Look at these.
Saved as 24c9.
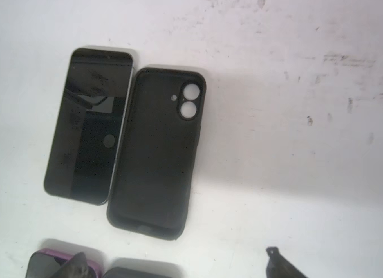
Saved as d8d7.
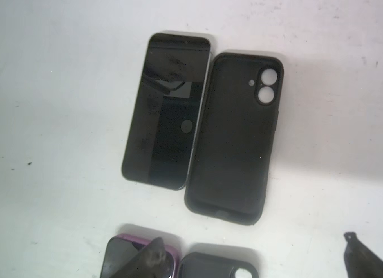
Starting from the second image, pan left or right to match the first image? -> Right
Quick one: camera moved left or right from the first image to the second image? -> Left
